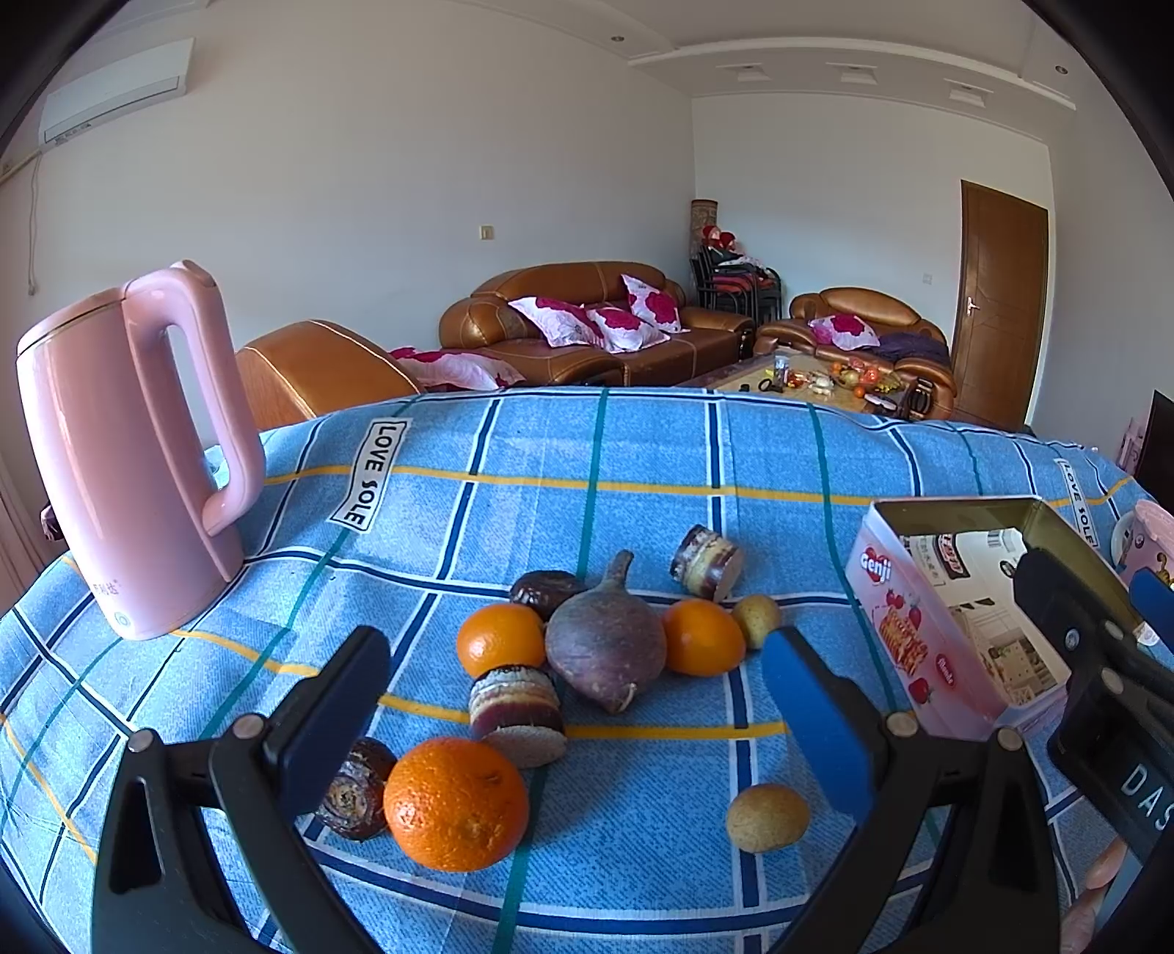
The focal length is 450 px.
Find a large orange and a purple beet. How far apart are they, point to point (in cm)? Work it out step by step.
Large orange: pixel (503, 634), depth ≈ 17.6 cm
Purple beet: pixel (605, 637), depth ≈ 15.5 cm
Gap across the image ≈ 4.0 cm
Depth gap = 17.6 - 15.5 = 2.1 cm
Distance = √(gap across the image² + depth gap²) = √(4.0² + 2.1²) = 4.5 cm
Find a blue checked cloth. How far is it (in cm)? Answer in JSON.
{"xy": [507, 485], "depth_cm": 28.4}
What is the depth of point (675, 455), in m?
0.286
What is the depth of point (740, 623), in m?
0.188
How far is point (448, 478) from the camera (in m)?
0.287
